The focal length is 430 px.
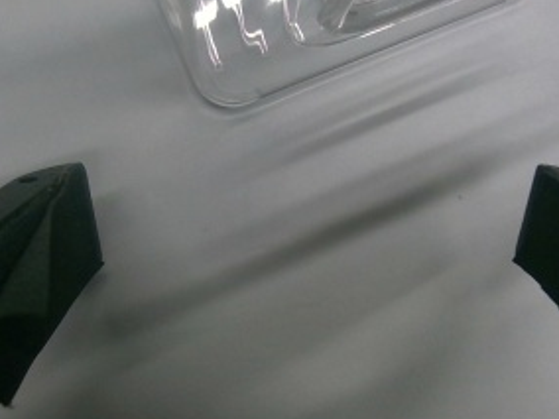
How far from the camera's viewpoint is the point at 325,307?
0.335 feet

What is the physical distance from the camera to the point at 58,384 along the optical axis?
9.3 cm

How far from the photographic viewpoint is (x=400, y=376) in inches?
4.10

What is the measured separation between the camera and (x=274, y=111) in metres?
0.102

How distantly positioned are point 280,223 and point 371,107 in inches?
1.44

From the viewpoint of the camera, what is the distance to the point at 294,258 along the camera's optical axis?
0.101 metres

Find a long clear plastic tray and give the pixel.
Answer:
[315, 28]

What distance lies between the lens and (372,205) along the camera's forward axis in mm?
104

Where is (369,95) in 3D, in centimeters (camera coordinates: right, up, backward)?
(2.2, 2.8, -10.5)

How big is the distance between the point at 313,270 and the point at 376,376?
0.030 metres

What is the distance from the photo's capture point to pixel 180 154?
98mm

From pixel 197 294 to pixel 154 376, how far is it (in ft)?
0.067

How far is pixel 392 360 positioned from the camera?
0.341 feet

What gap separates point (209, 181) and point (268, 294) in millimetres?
29

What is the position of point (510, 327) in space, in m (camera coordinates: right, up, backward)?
(0.060, -0.031, -0.109)
